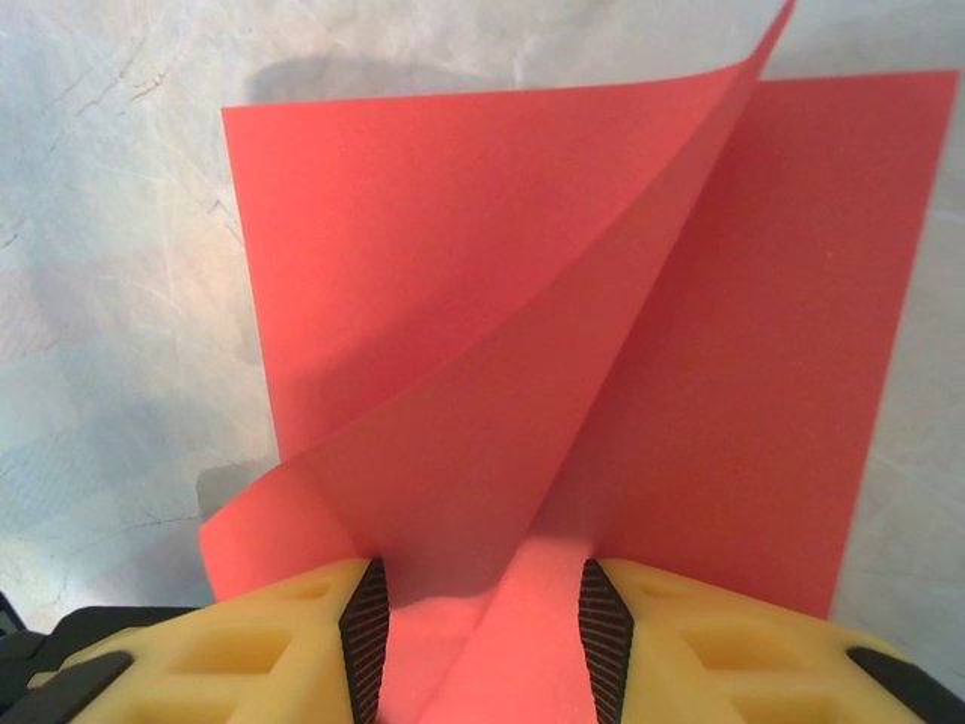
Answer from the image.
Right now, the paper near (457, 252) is 0.05 metres from the gripper tips.
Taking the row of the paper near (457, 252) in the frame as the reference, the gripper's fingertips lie below it.
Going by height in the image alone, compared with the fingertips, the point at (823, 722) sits lower.
